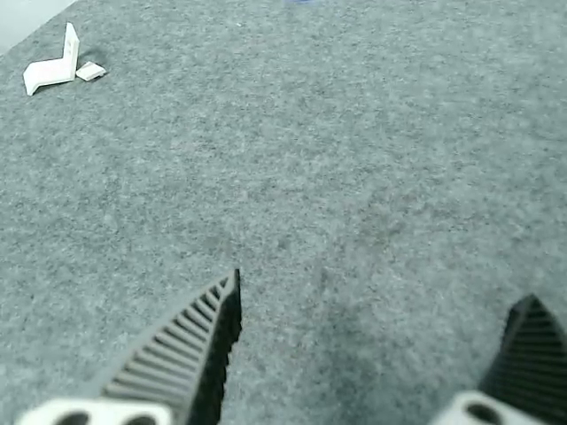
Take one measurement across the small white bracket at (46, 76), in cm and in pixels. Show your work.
True size ≈ 5.9 cm
Edges: (29, 95), (79, 42)
Size in pixels = √((79 − 29)² + (95 − 42)²) = 73 px
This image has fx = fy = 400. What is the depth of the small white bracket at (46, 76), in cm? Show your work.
Distance = focal length × true size / size in pixels = 400 × 5.9 / 73 = 32.3 cm
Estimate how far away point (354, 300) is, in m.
0.192
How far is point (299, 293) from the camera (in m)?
0.197
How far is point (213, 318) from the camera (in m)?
0.102
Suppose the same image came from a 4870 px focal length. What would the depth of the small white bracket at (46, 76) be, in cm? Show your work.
Distance = focal length × true size / size in pixels = 4870 × 5.9 / 73 = 393.6 cm
